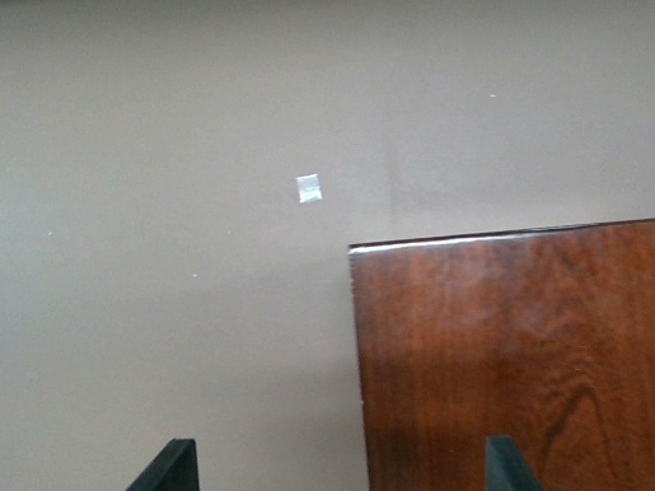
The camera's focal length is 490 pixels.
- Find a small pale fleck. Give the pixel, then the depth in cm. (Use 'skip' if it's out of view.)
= (310, 188), 56.6 cm
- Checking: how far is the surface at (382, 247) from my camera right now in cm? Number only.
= 34.6
